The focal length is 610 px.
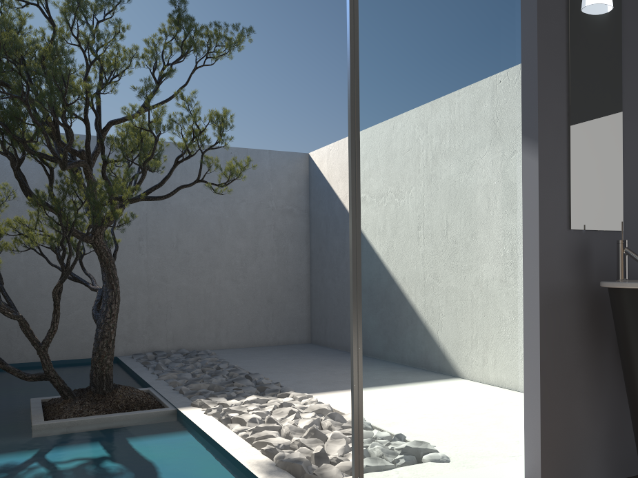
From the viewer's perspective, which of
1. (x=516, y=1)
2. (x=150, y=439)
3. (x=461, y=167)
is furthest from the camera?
(x=150, y=439)

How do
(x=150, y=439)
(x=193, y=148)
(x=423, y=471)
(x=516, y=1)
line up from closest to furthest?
1. (x=423, y=471)
2. (x=516, y=1)
3. (x=150, y=439)
4. (x=193, y=148)

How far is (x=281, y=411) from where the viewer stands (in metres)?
4.35

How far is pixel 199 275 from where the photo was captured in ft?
26.6

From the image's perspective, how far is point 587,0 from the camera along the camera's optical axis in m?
2.91

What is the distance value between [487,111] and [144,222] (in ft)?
19.3

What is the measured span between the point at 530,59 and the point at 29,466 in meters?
3.38

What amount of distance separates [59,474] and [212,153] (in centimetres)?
561

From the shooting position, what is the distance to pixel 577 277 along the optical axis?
112 inches

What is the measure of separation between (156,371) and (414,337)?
433cm

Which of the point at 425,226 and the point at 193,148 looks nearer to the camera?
the point at 425,226

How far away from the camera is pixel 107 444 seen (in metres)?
3.80

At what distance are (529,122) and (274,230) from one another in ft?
19.8

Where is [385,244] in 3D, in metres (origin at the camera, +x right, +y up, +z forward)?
(0.28, -0.03, 2.52)

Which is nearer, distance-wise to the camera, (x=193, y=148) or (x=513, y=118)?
(x=513, y=118)

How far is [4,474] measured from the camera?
3246 millimetres

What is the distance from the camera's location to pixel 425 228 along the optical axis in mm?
2610

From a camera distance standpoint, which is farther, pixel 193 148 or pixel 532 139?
pixel 193 148

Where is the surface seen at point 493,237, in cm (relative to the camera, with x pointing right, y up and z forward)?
(79, 1, 277)

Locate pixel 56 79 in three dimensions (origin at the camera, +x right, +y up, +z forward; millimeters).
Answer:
(-1525, 926, 3619)

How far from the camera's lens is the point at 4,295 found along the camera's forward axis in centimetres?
466

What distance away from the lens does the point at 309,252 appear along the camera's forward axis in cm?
884

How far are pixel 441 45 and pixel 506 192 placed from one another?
2.35ft
